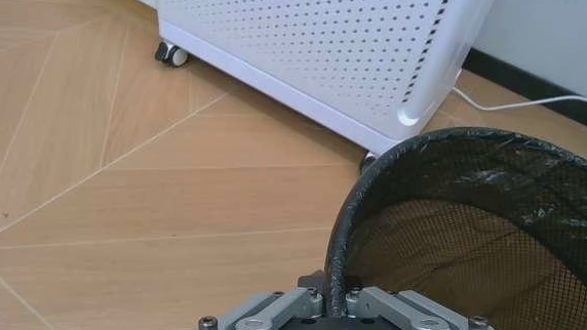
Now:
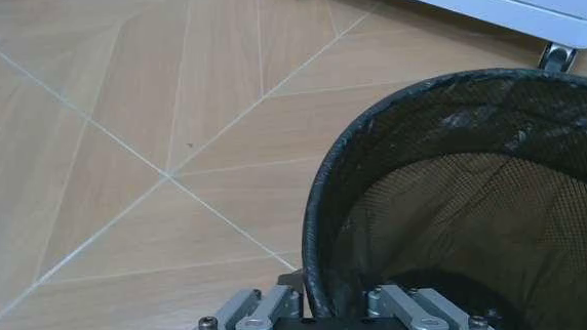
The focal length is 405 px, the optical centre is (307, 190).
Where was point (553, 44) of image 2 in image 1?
[369, 152]
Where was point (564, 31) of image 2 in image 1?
[375, 143]
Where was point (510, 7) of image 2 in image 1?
[336, 116]
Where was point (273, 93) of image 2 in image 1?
[112, 166]
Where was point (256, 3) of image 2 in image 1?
[118, 67]
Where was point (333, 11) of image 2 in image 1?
[192, 87]
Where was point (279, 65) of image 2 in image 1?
[126, 136]
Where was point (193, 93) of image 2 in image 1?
[25, 157]
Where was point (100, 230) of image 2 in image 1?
out of view
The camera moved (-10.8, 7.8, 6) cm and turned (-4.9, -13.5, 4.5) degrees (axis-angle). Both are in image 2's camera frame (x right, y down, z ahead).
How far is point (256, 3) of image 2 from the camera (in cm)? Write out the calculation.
Match in image 1: (118, 67)
Lens distortion: small
Without the rotation = (118, 67) rotated by (4.9, 13.5, -4.5) degrees = (211, 50)
Shift in y = 50 - 3 = 47 px
Pixels from centre = 50 - 190 = -140 px
Depth = (focal length * move down - pixels from centre * move ahead) / shift = (405 * 7.8 - (-140) * 6) / 47 = (3159 - (-840)) / 47 = 3999 / 47 = 85.1 cm
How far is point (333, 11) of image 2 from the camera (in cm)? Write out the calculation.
Match in image 1: (192, 87)
Lens distortion: small
Without the rotation = (192, 87) rotated by (4.9, 13.5, -4.5) degrees = (280, 60)
Shift in x = 280 - 333 = -53 px
Pixels from centre = 280 - 307 = -27 px
Depth = (focal length * move right - pixels from centre * move ahead) / shift = (405 * (-10.8) - (-27) * 6) / (-53) = (-4374 - (-162)) / (-53) = -4212 / (-53) = 79.5 cm
